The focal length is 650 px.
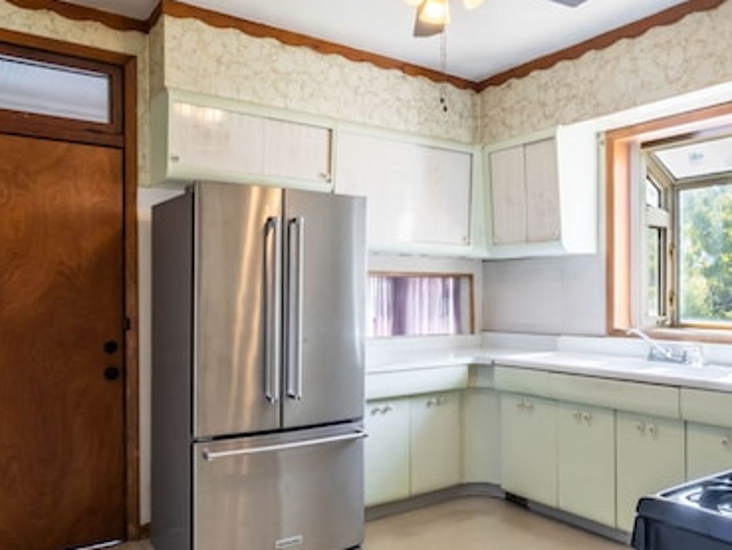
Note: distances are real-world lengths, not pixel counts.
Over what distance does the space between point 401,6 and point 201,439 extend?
2281mm

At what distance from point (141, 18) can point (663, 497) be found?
3.39 m

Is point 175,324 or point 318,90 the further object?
point 318,90

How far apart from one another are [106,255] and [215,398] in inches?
43.5

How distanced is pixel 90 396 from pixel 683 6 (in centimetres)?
351

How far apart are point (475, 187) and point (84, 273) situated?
7.85 feet

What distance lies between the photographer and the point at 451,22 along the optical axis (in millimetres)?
3493

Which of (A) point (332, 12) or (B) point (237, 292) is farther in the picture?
(A) point (332, 12)

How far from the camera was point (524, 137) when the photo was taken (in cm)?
398

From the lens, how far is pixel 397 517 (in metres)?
3.59

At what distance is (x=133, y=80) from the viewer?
3506 mm

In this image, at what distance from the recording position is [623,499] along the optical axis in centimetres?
300

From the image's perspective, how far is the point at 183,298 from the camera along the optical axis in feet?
9.38

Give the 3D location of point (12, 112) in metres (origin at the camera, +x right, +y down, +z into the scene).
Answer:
(-1.64, -0.75, 3.24)

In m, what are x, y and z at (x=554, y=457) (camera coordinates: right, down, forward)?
(1.02, 0.98, 3.37)

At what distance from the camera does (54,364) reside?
3.28 metres

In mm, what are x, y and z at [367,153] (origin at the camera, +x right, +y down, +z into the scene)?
(22, -709, 3891)

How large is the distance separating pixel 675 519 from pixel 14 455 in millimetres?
3061

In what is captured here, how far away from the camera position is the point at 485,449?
3856mm

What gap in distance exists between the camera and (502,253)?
13.7 feet

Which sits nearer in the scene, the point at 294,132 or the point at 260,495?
the point at 260,495
